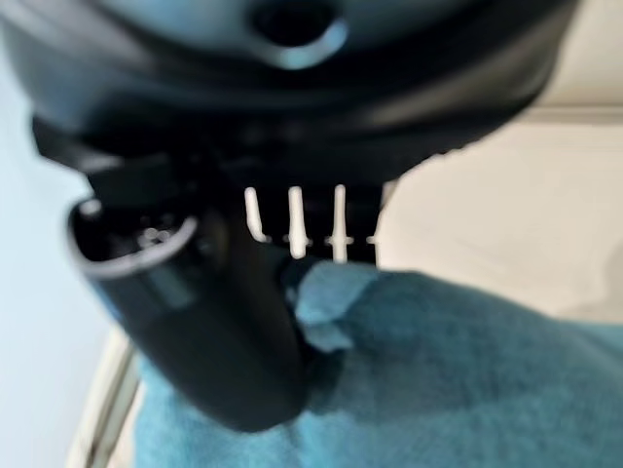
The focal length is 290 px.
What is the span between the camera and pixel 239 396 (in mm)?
83

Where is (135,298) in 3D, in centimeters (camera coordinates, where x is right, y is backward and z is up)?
(-3.7, -6.3, -1.2)

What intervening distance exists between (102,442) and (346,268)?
1.016 meters

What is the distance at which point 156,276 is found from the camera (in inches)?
2.40

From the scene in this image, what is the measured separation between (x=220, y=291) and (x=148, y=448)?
0.069m

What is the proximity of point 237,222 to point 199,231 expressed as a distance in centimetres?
1.0

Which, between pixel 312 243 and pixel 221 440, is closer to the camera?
pixel 221 440

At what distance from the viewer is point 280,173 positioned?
0.067 metres

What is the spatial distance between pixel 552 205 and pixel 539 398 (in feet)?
0.992

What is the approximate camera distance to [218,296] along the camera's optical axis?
2.72 inches

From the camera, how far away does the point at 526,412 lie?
8.7cm

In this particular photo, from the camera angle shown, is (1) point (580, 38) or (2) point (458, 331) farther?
(1) point (580, 38)

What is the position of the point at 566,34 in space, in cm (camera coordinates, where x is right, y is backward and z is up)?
(4.8, -5.4, 4.0)

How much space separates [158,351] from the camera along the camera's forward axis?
0.232 ft

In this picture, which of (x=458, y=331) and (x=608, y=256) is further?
(x=608, y=256)

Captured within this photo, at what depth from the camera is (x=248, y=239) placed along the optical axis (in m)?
0.076

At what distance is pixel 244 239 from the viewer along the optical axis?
7.4 cm

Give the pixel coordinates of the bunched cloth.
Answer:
(409, 370)
